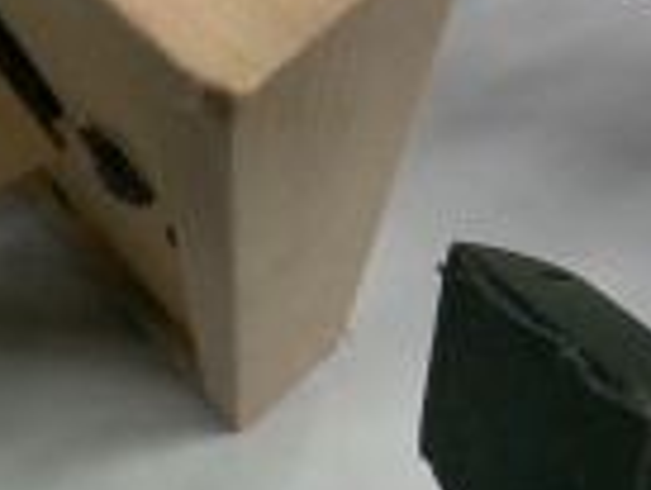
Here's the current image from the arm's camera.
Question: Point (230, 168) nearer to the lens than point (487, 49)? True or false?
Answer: true

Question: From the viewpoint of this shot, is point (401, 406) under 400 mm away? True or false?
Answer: true

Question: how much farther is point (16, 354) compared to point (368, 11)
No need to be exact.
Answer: roughly 99 mm

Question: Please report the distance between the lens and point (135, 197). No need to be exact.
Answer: roughly 126 mm

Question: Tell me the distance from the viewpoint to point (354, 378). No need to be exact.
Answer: roughly 195 mm

